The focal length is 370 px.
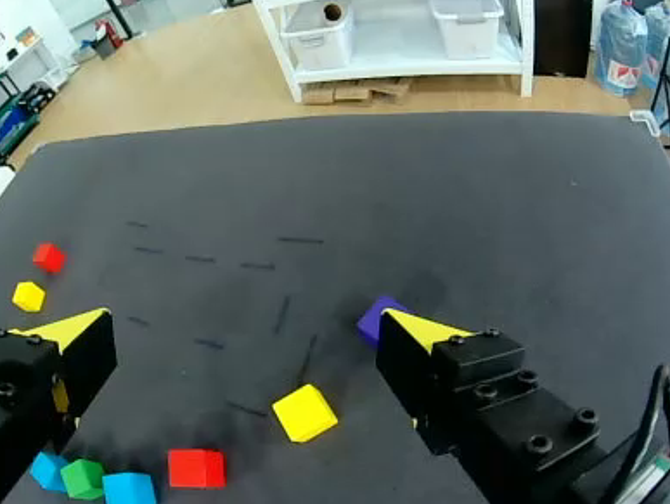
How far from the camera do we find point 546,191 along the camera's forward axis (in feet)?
1.007

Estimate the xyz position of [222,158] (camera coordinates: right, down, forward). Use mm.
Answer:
(-142, -118, 439)

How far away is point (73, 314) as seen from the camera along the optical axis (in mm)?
350

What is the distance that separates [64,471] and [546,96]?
1804mm

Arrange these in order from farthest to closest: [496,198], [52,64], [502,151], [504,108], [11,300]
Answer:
1. [52,64]
2. [504,108]
3. [11,300]
4. [502,151]
5. [496,198]

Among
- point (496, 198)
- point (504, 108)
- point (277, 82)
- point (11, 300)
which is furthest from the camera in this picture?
point (277, 82)

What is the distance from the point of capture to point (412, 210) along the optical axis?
333 millimetres

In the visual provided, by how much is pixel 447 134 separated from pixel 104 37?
12.868 feet

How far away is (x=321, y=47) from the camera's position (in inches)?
53.92

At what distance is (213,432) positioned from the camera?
0.259 meters

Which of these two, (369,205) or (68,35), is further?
(68,35)

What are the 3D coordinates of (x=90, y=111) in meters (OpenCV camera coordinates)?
(-1.909, -1.070, 2.265)

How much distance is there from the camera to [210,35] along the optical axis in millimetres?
2455

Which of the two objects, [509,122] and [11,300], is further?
[11,300]

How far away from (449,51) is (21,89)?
156.14 inches

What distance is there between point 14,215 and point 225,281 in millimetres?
537

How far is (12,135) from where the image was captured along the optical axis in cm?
224.5

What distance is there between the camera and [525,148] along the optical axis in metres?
0.338

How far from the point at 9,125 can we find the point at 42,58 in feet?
3.195

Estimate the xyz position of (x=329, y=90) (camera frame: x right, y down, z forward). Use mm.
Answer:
(-6, -733, 1570)

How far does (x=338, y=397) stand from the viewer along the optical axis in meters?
0.260

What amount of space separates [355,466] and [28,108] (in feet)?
12.846

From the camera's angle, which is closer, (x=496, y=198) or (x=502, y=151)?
(x=496, y=198)
